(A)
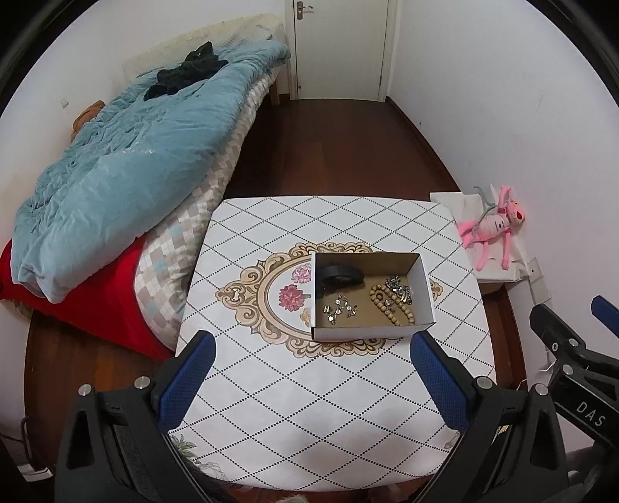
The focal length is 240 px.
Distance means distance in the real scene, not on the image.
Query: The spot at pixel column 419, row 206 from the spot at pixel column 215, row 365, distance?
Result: ~542 millimetres
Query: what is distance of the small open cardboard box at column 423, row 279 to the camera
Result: ~349 millimetres
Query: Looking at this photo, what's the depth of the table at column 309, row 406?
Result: ~308 millimetres
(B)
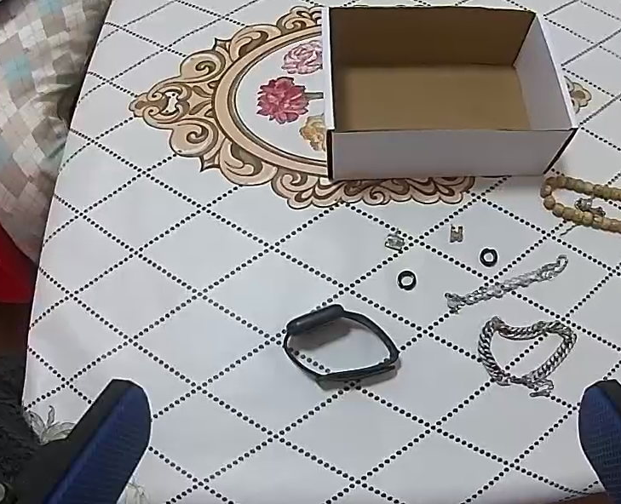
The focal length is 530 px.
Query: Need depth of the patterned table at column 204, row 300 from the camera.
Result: ~377 millimetres
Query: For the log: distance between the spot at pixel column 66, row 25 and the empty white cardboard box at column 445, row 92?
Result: ~403 millimetres
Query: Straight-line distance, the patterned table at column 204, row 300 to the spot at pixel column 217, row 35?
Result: ~255 millimetres
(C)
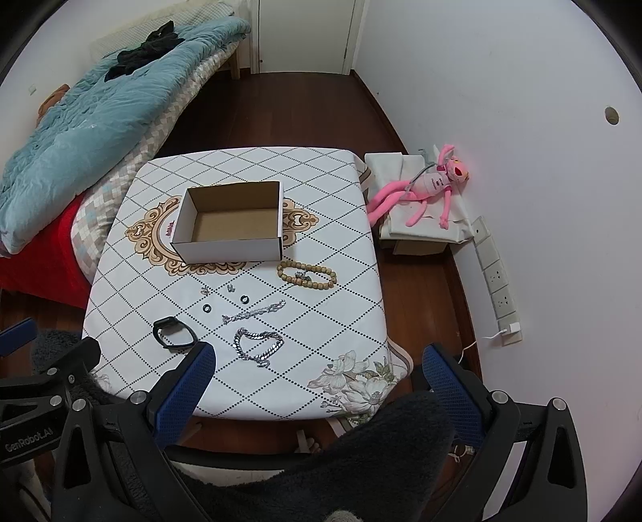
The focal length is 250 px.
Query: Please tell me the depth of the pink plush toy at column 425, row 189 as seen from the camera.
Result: ~831 millimetres
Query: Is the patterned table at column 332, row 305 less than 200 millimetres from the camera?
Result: no
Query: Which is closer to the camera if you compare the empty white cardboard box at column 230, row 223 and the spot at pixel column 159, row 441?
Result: the spot at pixel column 159, row 441
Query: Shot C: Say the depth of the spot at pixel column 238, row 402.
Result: ~316 millimetres
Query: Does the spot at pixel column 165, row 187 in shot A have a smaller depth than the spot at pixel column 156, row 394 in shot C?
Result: no
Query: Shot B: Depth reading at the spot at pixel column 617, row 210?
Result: ~385 millimetres
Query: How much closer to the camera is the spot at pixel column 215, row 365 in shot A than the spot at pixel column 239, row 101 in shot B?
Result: 96 millimetres
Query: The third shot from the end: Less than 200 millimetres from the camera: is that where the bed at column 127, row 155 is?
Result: no
